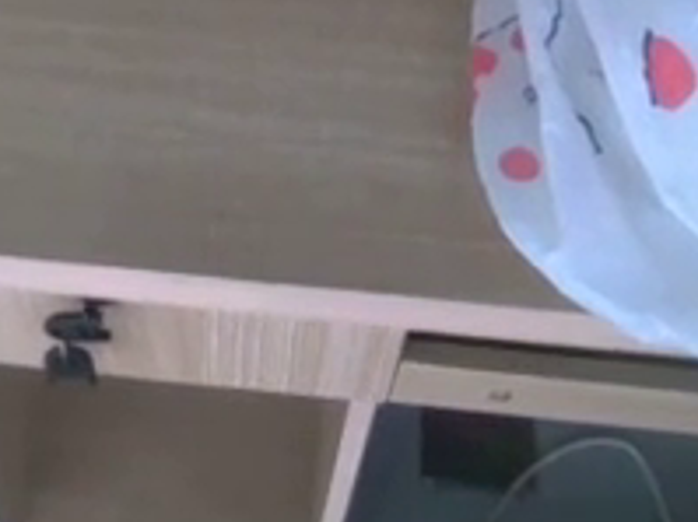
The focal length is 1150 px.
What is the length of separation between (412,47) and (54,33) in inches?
6.47

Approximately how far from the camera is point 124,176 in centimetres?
48.6

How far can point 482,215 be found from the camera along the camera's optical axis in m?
0.496

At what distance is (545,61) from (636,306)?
0.103m

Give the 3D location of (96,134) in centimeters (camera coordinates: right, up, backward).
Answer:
(-11.0, 5.4, -49.6)

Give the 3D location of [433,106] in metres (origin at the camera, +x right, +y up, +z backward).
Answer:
(0.035, 0.068, -0.523)

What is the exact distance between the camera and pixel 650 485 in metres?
1.174

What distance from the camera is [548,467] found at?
117.2cm

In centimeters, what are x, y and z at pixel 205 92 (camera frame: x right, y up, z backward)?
(-6.5, 7.4, -51.4)

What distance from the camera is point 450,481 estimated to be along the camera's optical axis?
1152 millimetres

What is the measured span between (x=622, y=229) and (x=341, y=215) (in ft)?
0.370

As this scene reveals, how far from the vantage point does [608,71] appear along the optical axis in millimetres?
442

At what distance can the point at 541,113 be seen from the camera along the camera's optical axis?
45.9 centimetres

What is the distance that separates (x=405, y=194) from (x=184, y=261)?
9.8 centimetres

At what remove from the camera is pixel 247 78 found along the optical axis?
1.709ft

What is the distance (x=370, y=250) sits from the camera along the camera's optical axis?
0.480 metres

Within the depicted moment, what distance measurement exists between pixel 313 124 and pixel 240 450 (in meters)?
0.571
